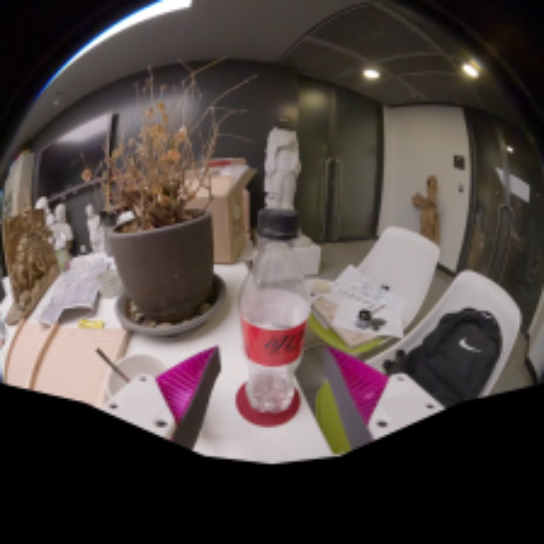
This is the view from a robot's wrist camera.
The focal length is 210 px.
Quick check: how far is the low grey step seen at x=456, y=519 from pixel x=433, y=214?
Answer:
can't see any low grey step
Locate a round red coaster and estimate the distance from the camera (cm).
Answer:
x=268, y=418, 22.4 cm
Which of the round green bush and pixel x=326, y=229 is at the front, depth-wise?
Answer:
not found
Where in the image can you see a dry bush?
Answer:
x=163, y=197
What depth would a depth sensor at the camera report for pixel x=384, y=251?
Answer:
101.0 cm
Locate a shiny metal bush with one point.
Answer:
not in this picture
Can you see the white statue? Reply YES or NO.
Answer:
YES
